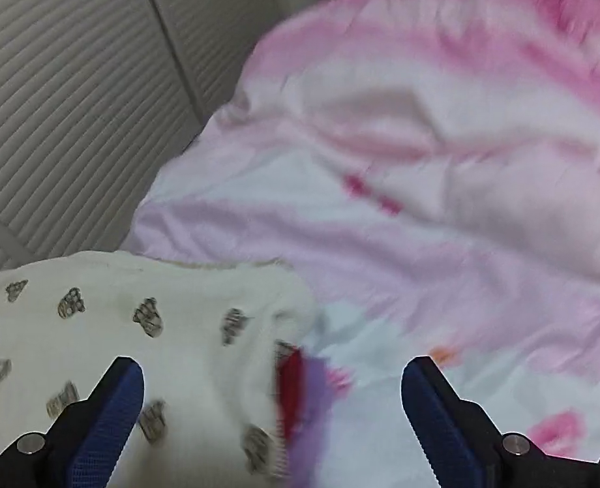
Query: What distance is the spot at (380, 402) from the camera at, in inches? Digits only.
Result: 14.8
Query: Has the spot at (113, 445) got more than 2 inches of space between it and the camera? Reply YES or NO.
Result: YES.
Query: The spot at (496, 479) — depth, in inches? Digits only.
Result: 2.5
Query: How far does the spot at (510, 201) lie from the point of view of this shot, in inches? Digits only.
Result: 15.7
Query: Depth to the spot at (590, 193), please. Measure in inches. Digits only.
Result: 14.2
Query: How far is the spot at (383, 96) to the spot at (496, 479), in inches? Digits only.
Result: 19.9
Query: What's the 3D distance the spot at (590, 193) to the spot at (113, 445), in inches? Digits only.
Result: 18.7
